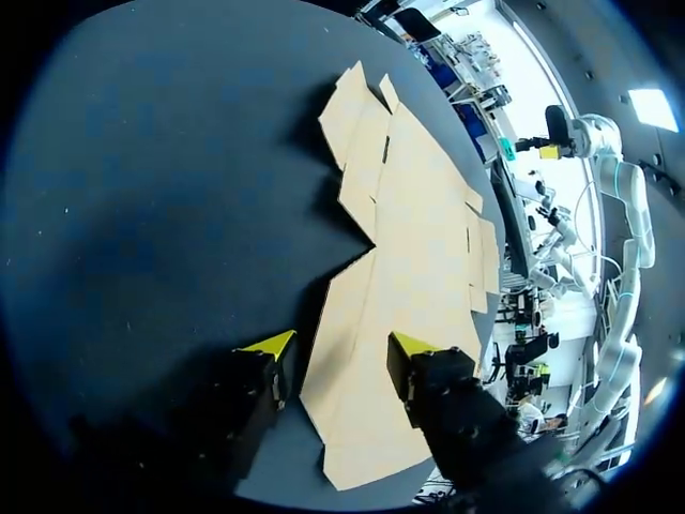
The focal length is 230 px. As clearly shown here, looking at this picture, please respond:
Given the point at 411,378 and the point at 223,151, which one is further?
the point at 223,151

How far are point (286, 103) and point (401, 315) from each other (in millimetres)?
180

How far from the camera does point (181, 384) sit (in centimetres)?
6.6

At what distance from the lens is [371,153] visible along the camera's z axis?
0.586 ft

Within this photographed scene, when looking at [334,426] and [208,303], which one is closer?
[208,303]

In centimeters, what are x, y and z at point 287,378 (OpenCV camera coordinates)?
(-2.7, 5.9, 9.1)

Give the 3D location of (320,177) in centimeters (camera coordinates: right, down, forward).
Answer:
(-1.6, -4.8, 14.1)

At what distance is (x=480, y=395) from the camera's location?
0.174 feet

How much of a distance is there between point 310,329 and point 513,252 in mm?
1500

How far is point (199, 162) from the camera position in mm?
92

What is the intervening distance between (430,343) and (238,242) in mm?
178

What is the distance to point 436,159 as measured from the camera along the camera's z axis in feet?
0.902

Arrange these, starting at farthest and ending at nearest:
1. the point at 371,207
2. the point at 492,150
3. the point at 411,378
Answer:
the point at 492,150 → the point at 371,207 → the point at 411,378

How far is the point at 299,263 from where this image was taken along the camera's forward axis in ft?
0.392

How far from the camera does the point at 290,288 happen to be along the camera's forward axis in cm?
11.3

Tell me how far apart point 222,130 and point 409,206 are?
6.50 inches

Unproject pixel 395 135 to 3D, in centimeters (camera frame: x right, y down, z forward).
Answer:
(5.5, -12.5, 21.6)

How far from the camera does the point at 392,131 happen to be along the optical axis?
0.215 metres

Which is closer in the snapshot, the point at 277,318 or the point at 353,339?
the point at 277,318

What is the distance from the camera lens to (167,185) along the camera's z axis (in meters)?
0.079

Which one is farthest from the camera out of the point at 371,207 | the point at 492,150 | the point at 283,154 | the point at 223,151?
the point at 492,150

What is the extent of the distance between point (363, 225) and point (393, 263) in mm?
40

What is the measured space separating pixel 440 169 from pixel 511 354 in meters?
3.225
